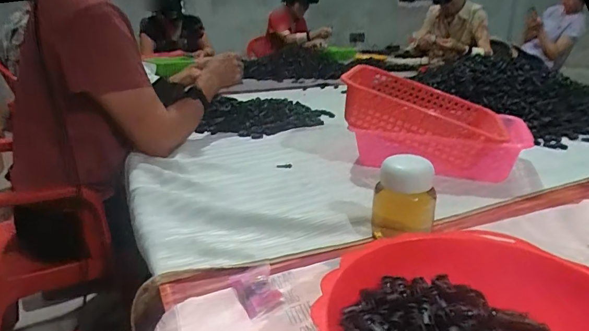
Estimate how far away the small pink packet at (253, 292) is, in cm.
42.0
